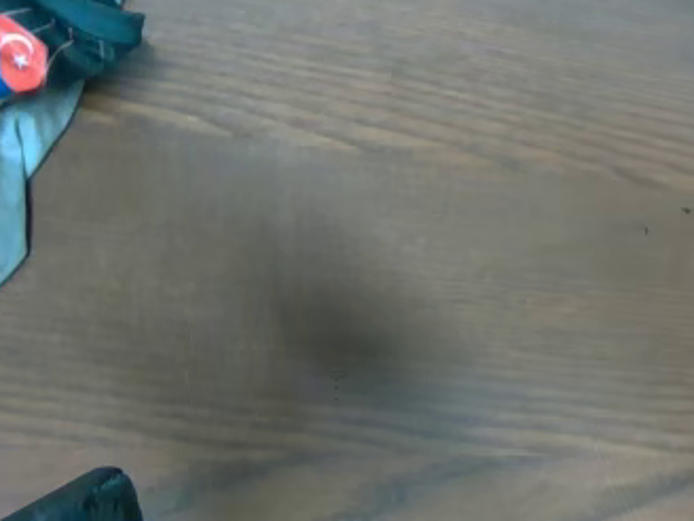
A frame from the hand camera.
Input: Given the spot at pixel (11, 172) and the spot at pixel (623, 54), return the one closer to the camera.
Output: the spot at pixel (11, 172)
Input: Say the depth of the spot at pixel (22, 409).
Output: about 323 mm
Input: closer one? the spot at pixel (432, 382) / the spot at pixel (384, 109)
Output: the spot at pixel (432, 382)
